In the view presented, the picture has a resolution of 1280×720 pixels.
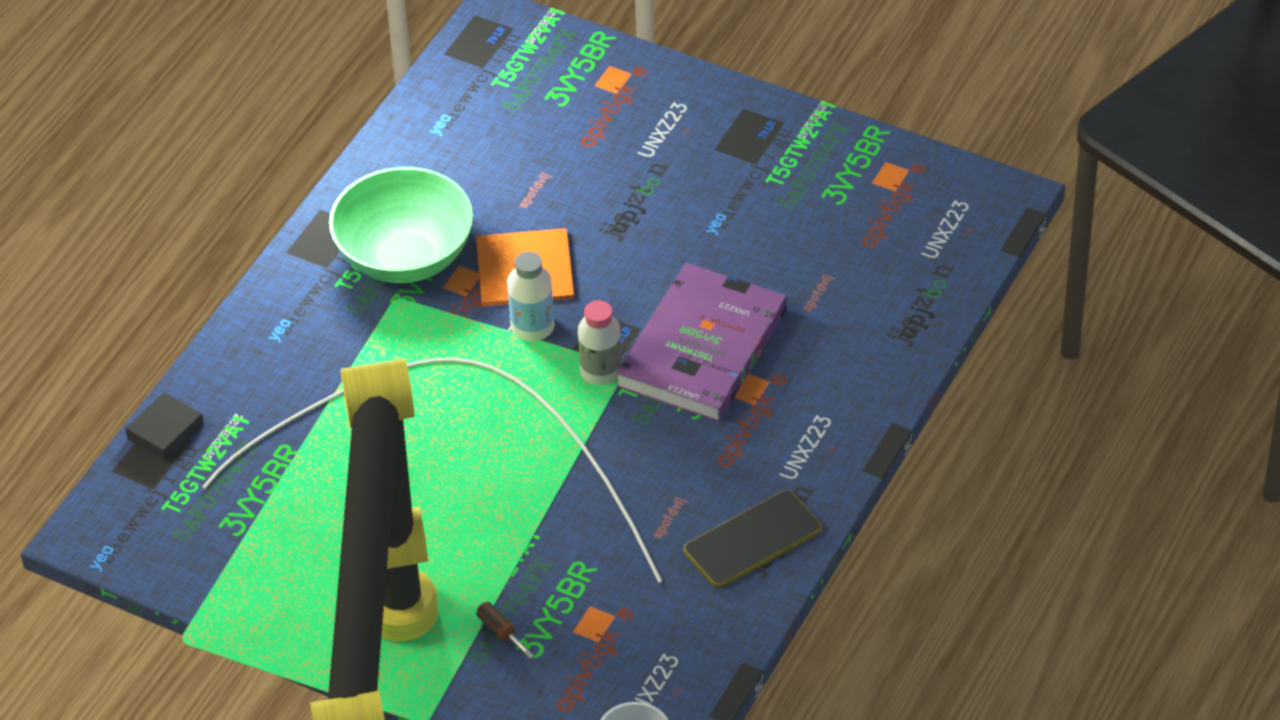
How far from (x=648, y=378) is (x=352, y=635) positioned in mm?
766

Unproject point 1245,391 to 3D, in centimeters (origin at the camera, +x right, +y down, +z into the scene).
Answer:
(87.3, 4.5, 531.9)

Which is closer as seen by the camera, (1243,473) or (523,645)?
(523,645)

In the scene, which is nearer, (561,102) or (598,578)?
(598,578)

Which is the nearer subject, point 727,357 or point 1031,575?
point 727,357

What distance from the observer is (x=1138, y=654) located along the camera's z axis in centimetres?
501.1

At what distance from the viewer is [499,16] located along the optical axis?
14.763 ft

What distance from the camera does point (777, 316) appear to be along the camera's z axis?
13.581ft

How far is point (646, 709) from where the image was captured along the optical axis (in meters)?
3.703

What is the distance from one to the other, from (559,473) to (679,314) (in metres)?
0.249

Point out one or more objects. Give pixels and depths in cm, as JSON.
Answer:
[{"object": "tile", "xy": [505, 253], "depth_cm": 422.7}, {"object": "screwdriver", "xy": [499, 624], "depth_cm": 385.3}]

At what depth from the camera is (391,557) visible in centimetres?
377.4

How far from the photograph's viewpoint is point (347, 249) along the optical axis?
13.811 ft

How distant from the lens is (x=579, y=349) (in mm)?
4079

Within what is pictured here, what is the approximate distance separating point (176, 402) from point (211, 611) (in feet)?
0.930

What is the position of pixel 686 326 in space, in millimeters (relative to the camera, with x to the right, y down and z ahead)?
(52, -37, 4122)

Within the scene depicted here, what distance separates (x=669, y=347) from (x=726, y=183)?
0.285 metres

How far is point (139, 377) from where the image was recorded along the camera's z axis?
212.22 inches
